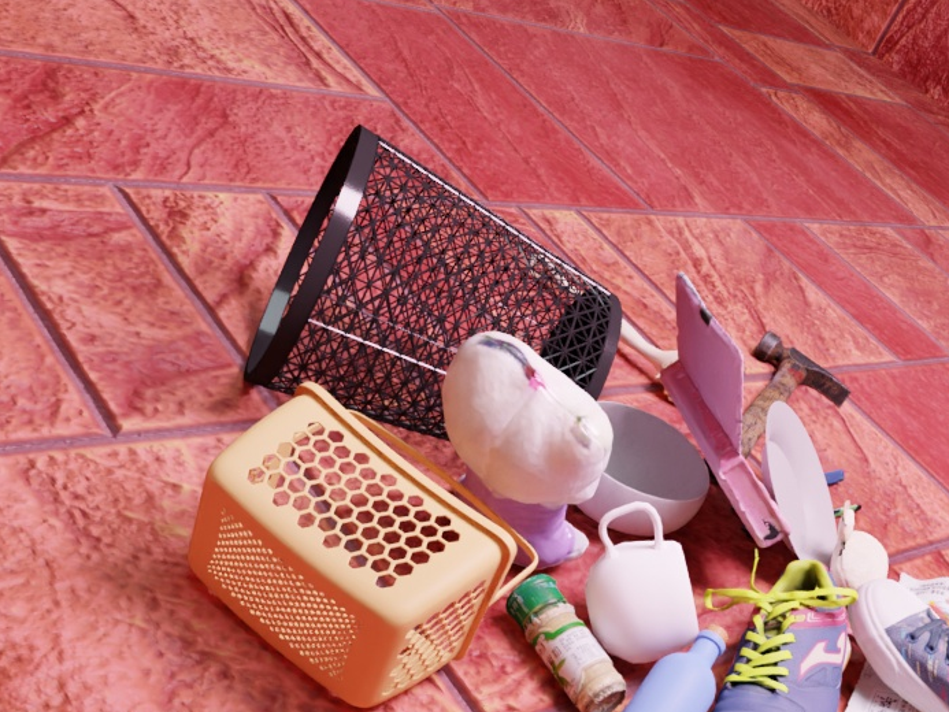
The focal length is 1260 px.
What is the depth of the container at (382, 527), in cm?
82.6
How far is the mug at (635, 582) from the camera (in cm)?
92.6
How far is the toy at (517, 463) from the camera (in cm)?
90.9
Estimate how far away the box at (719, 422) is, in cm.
107.7
